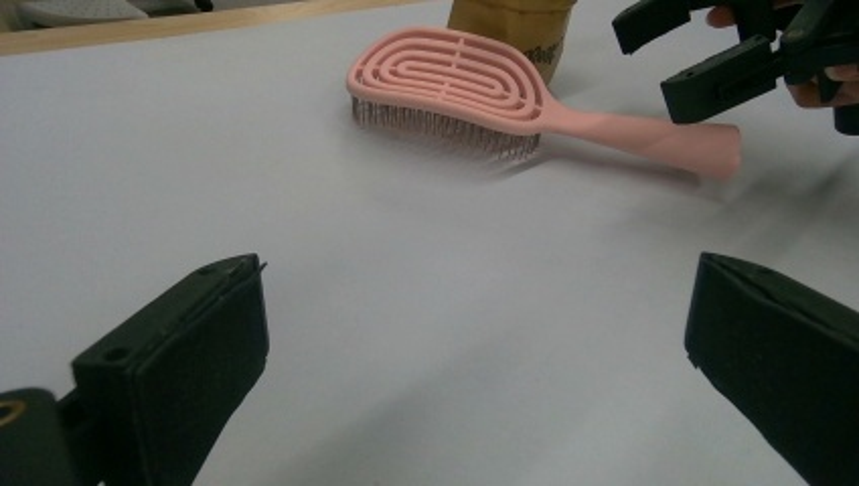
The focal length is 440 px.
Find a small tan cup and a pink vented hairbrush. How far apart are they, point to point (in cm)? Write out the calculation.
Small tan cup: at (523, 23), depth ≈ 26.1 cm
Pink vented hairbrush: at (442, 84), depth ≈ 24.3 cm
Difference in the image plane ≈ 6.5 cm
Depth difference = 26.1 - 24.3 = 1.8 cm
Total distance = sqrt(difference in the image plane^2 + depth difference^2) = sqrt(6.5^2 + 1.8^2) = 6.7 cm
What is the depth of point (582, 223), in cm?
22.1
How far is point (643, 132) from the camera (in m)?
0.241
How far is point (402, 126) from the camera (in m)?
0.261
